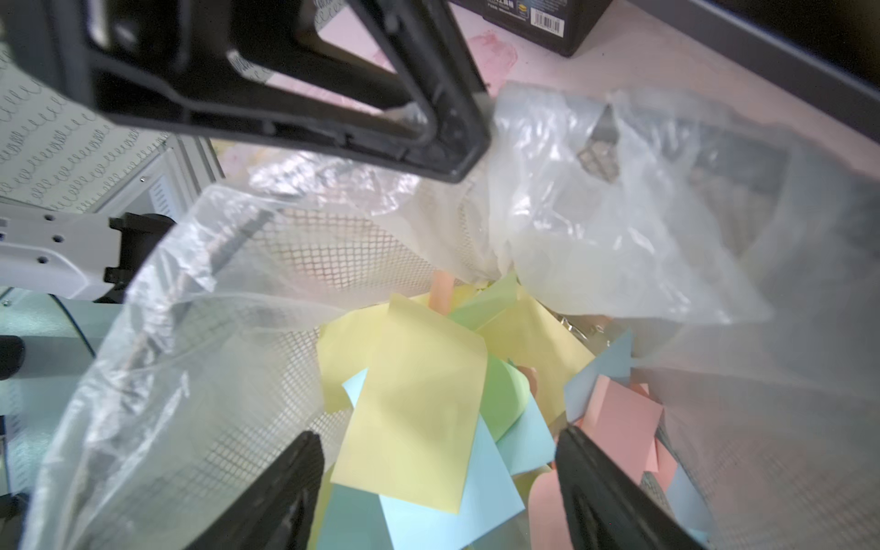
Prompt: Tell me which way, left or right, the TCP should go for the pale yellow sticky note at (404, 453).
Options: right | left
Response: left

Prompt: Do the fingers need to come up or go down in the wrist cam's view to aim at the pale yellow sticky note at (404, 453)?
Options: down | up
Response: down

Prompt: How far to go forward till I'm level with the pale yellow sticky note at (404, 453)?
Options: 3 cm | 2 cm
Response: 2 cm

